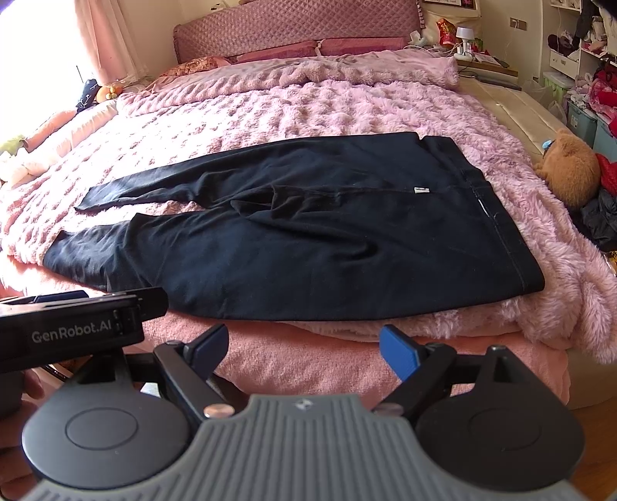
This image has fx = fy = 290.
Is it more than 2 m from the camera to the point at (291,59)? No
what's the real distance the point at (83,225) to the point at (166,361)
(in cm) About 66.7 cm
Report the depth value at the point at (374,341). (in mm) About 292 mm
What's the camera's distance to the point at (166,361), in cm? About 7.8 cm
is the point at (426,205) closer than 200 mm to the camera No
